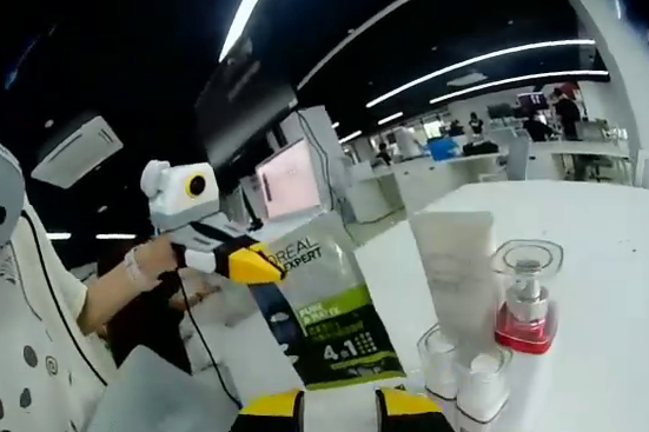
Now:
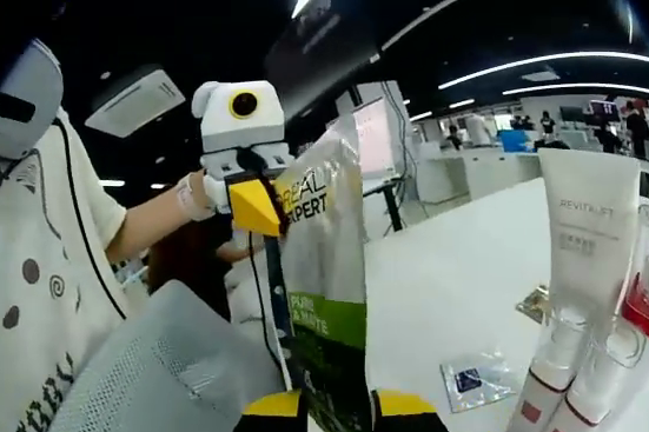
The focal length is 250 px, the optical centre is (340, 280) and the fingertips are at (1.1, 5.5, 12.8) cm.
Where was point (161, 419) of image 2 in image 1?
out of view
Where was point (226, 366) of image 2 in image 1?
[194, 414]
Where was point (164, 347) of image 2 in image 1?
[142, 405]
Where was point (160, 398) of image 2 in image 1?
out of view
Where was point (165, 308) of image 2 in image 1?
[137, 371]
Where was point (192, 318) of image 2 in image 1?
[160, 376]
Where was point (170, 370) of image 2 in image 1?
[149, 424]
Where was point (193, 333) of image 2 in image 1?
[164, 389]
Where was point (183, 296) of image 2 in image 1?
[149, 357]
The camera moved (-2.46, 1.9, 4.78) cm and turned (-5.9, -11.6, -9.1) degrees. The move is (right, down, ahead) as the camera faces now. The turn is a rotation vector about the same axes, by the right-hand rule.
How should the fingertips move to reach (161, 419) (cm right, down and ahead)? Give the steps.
Same point in image 1: out of view, so can't triangulate
Depth: about 13.7 cm
Right of the camera: about -14.2 cm
Down from the camera: about 11.0 cm
Offset = (right, down, depth) - fingertips = (-14.2, 11.0, 13.7) - (1.1, 5.5, 12.8) = (-15.3, 5.5, 0.9) cm
Between the fingers? no
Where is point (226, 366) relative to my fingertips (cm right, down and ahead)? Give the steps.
Same point in image 1: (194, 414)
Lens distortion: too large to triangulate
Depth: about 24.9 cm
Right of the camera: about -12.8 cm
Down from the camera: about 9.7 cm
Offset = (right, down, depth) - fingertips = (-12.8, 9.7, 24.9) - (1.1, 5.5, 12.8) = (-13.9, 4.2, 12.1) cm
Between the fingers? no
